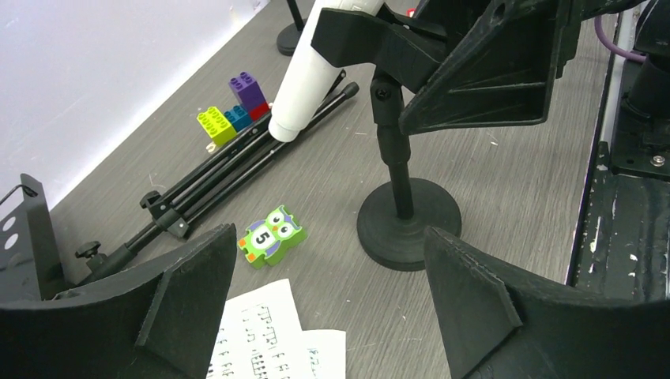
Imagine wiping the image blank with a sideways stroke beginning at the left border. Does the yellow-green toy block seen at 220,129 vanish ahead of the centre point?
1) yes
2) no
-> 1) yes
From the camera's view, if a tape measure were pulled out from the yellow-green toy block seen at 220,129 to reach the gripper, which way would it extend, left or right?
1) left
2) right
-> 2) right
